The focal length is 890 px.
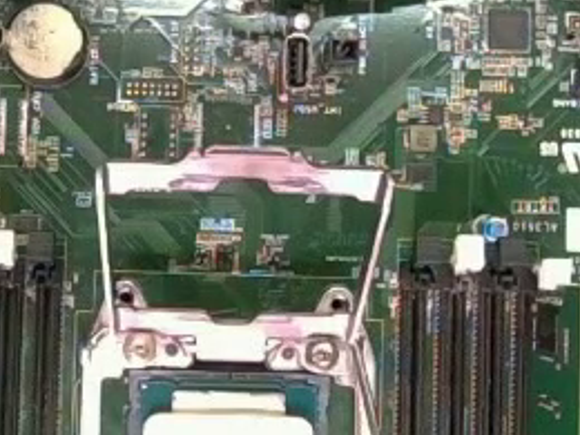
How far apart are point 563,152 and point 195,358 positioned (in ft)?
0.365

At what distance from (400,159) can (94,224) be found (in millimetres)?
82

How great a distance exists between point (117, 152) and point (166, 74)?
0.024m

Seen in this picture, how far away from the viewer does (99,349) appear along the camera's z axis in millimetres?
226

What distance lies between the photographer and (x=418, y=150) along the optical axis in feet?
0.776

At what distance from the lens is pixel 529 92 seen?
9.56 inches

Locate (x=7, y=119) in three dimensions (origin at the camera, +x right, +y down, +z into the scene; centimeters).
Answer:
(-7.5, -2.6, 22.7)

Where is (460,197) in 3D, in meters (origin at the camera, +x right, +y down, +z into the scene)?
(0.044, -0.005, 0.240)

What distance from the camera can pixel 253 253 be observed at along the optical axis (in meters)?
0.233

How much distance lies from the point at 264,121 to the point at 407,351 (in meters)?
0.070

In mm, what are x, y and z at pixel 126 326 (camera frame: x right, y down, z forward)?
(-42, 28, 224)

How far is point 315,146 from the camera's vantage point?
0.236 metres

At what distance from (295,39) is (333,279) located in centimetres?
6.3

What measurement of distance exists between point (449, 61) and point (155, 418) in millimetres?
121

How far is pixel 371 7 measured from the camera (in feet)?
0.785

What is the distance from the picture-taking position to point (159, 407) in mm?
223

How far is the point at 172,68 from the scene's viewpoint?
9.17 inches

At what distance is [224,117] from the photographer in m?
0.234
